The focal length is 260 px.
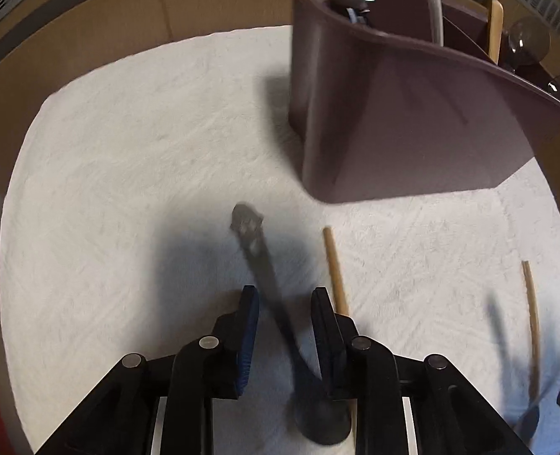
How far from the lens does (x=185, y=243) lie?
0.434ft

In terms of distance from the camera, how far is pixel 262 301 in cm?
12.3

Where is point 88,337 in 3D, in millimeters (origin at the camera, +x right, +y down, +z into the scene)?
(-112, 64, 109)

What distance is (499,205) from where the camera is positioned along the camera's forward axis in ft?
0.487

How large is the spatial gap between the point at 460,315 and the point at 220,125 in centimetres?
19.6

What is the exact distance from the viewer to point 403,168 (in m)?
0.110

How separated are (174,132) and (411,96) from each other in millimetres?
151

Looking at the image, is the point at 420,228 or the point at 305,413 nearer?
the point at 305,413

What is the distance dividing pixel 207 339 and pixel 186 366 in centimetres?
1.5

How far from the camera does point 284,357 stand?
0.113m

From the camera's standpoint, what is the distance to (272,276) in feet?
0.419

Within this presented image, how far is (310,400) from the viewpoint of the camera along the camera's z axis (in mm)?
105

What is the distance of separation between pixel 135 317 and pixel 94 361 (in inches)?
1.68

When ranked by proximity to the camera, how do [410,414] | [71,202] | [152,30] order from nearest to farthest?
1. [410,414]
2. [71,202]
3. [152,30]

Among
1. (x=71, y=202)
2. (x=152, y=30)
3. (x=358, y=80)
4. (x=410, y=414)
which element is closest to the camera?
(x=358, y=80)

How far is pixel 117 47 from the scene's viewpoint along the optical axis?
195 mm

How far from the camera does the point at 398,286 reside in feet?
0.417

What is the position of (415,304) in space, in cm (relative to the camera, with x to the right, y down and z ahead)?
(7.4, 4.3, 12.3)

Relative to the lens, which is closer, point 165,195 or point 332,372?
point 332,372

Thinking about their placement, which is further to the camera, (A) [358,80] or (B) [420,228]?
(B) [420,228]

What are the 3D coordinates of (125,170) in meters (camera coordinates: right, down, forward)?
(-0.105, -0.038, 0.148)

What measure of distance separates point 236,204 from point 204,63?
15.2 centimetres

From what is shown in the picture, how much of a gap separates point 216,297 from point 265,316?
26 mm
